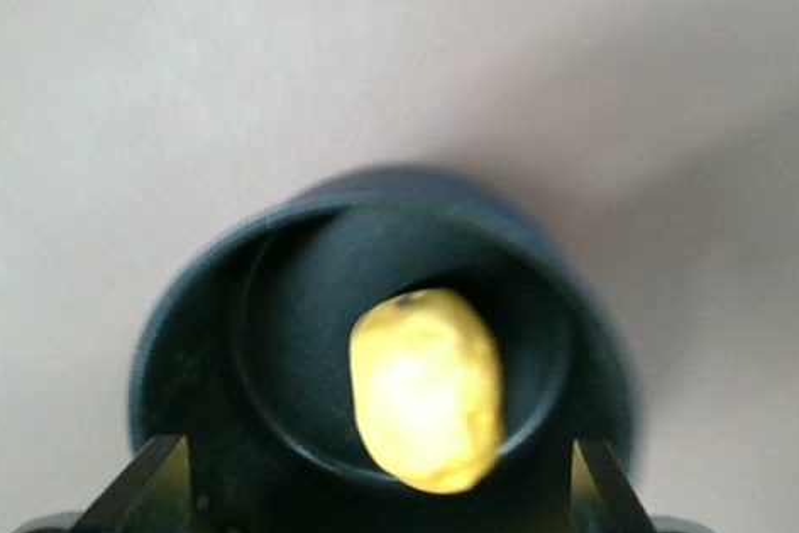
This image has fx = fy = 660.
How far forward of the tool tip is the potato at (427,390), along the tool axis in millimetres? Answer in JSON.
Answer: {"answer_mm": 78}
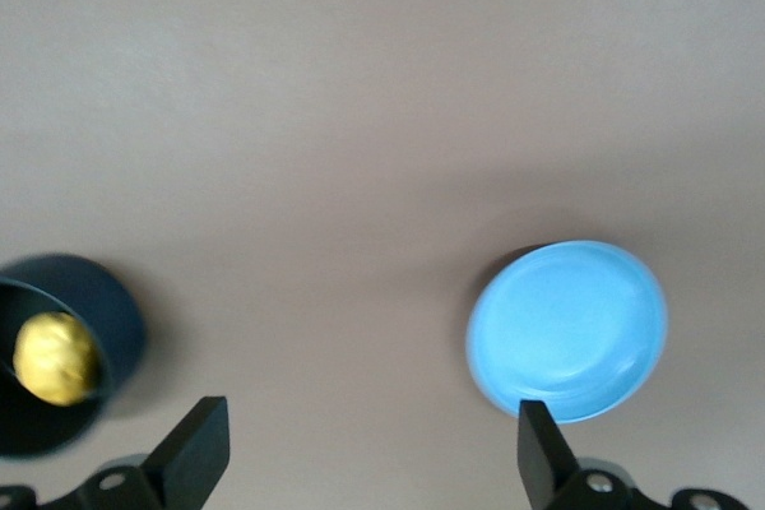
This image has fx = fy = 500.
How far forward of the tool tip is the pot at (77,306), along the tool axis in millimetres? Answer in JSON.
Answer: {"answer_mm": 242}
